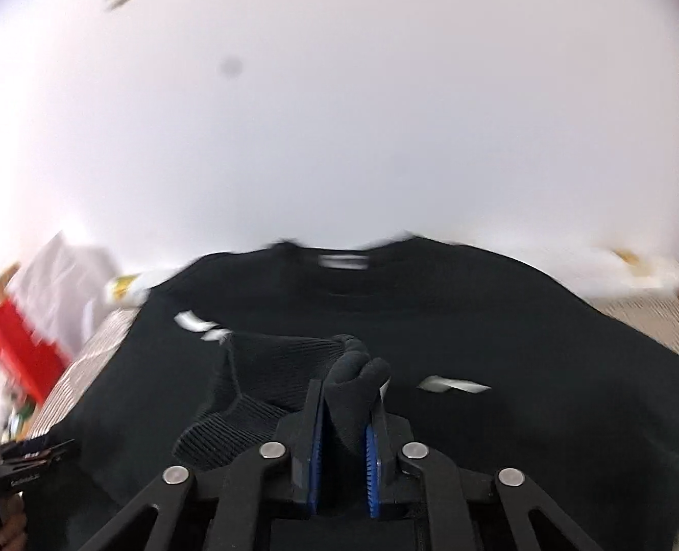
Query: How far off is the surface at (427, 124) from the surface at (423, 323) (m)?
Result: 0.187 meters
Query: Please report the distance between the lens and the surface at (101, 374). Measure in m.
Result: 0.279 meters
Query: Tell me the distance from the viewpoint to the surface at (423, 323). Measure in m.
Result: 0.272 meters
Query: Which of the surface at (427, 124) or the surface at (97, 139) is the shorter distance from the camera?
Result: the surface at (427, 124)
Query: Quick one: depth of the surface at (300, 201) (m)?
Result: 0.336 meters
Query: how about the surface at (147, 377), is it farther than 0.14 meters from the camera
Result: yep
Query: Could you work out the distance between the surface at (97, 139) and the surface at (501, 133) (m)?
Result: 0.516 meters
